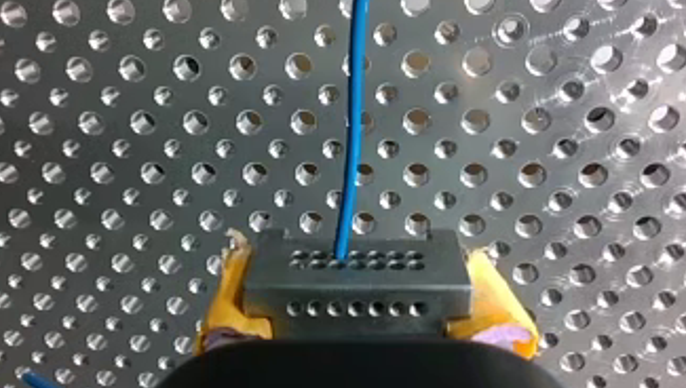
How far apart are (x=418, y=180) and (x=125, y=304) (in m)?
0.137

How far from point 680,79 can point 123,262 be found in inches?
8.58

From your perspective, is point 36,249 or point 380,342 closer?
point 380,342

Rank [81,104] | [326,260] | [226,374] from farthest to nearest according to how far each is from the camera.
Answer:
[81,104] > [326,260] > [226,374]

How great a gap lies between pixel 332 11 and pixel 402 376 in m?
0.154

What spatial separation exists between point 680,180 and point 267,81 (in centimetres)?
14.6

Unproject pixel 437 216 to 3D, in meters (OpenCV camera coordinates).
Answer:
(0.035, 0.008, 0.235)

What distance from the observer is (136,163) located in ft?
0.793

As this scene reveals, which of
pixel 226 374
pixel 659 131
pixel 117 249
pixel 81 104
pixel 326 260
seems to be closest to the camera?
pixel 226 374

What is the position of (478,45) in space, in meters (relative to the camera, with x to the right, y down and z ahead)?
(0.044, -0.049, 0.207)

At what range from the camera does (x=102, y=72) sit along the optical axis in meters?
0.228

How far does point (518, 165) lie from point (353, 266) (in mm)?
121

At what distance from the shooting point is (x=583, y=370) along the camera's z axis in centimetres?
25.5

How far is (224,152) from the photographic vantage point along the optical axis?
0.236 meters

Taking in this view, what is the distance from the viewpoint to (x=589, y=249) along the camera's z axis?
0.232m

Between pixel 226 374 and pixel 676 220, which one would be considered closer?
pixel 226 374

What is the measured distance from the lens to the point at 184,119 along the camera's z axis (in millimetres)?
232

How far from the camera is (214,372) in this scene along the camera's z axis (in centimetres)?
8.1

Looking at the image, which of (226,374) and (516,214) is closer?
(226,374)

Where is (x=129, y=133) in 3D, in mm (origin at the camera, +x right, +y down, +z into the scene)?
(-79, -22, 237)

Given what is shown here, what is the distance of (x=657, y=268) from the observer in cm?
23.2

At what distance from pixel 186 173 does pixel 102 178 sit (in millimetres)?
35

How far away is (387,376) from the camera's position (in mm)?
79
